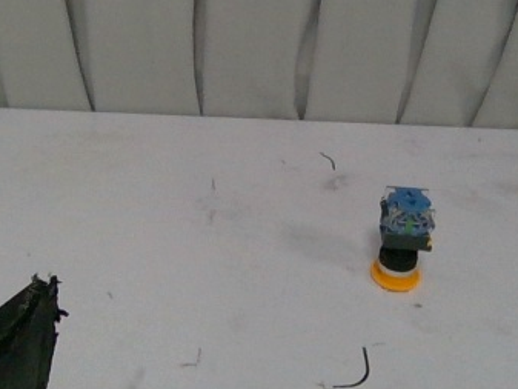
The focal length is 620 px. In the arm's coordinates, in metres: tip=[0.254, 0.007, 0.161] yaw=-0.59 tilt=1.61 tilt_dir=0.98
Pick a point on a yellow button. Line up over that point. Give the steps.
Yellow button: pixel (401, 237)
Spot straight below the gripper: below the image
Offset right in the image ≈ 0.113 m
Offset up in the image ≈ 0.289 m
Image right, in the arm's axes = (cos(yaw), sin(yaw)) = (cos(-0.59), sin(-0.59)) = (0.831, -0.556)
Image up, in the arm's axes = (-sin(yaw), cos(yaw)) = (0.556, 0.831)
Move = offset right · image right + offset up · image up = 0.113 · (0.831, -0.556) + 0.289 · (0.556, 0.831) = (0.255, 0.177) m
New position = tip + move = (0.254, 0.007) + (0.255, 0.177) = (0.509, 0.184) m
Distance to move = √(0.255² + 0.177²) = 0.310 m
Lined up to begin with (within 0.02 m)? 0.310 ≥ 0.02, so no
